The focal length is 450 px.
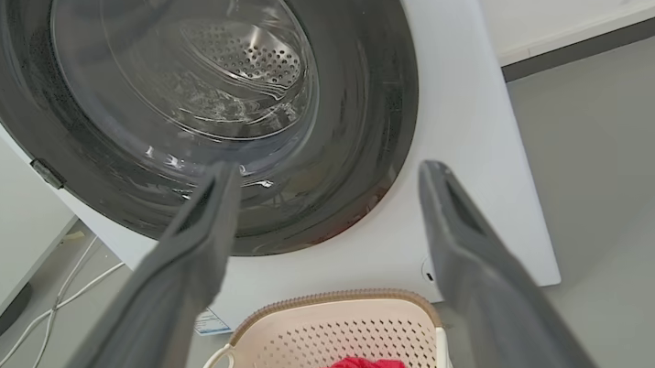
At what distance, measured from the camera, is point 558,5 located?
0.937 m

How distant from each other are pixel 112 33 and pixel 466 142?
0.416 m

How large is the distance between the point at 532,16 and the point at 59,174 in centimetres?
94.5

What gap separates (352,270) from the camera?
25.93 inches

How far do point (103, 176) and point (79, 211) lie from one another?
126 millimetres

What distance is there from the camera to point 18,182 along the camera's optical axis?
4.323ft

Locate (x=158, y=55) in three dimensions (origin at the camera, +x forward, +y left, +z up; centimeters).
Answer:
(52.6, 20.2, 15.3)

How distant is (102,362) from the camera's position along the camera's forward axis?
65 mm

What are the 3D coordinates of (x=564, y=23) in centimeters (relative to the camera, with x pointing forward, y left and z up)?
(95.8, -51.3, 34.8)

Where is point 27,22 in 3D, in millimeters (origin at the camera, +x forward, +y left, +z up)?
(456, 316, 170)

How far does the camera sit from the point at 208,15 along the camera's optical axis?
48.2 centimetres

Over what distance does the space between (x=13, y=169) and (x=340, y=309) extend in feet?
3.870

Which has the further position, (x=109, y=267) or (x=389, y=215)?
(x=109, y=267)

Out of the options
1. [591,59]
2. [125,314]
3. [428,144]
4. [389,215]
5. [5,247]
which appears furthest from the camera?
[5,247]

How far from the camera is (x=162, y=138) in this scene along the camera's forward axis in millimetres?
600

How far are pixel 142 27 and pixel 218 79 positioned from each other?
0.336 feet

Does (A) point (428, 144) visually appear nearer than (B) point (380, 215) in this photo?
Yes

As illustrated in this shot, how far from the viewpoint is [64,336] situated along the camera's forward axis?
1.121 m

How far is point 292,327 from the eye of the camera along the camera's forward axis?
0.661m

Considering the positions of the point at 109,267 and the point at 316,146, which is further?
the point at 109,267

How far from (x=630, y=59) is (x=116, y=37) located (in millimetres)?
983

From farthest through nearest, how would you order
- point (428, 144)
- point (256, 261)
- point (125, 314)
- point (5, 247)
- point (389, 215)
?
point (5, 247), point (256, 261), point (389, 215), point (428, 144), point (125, 314)

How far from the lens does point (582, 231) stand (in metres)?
0.700
